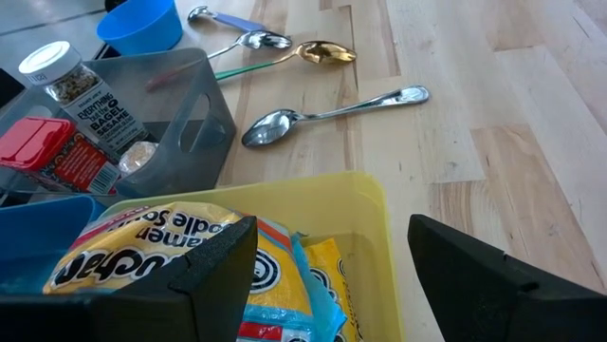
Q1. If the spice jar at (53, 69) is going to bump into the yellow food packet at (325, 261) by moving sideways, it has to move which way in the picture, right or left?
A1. right

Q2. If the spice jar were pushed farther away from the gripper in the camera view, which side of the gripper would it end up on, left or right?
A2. left

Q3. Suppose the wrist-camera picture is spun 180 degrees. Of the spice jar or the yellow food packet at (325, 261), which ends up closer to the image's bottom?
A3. the spice jar

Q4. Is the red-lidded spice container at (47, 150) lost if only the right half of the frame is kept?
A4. yes

